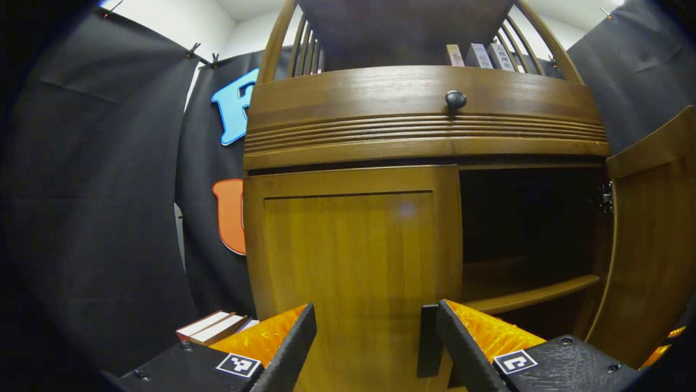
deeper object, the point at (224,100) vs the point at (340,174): point at (224,100)
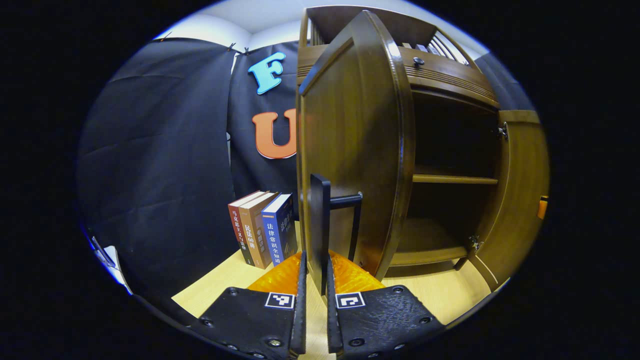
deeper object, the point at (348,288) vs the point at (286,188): point at (286,188)
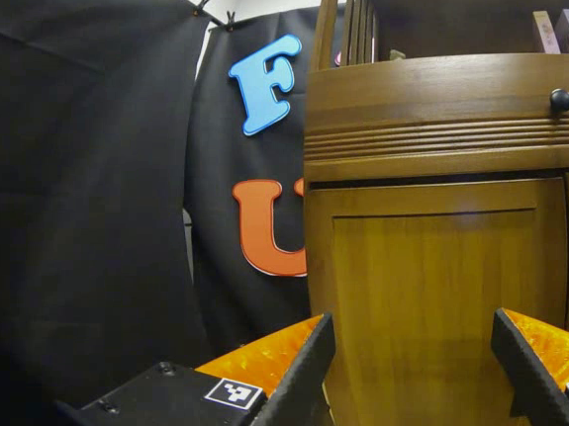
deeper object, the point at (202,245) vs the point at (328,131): point at (202,245)
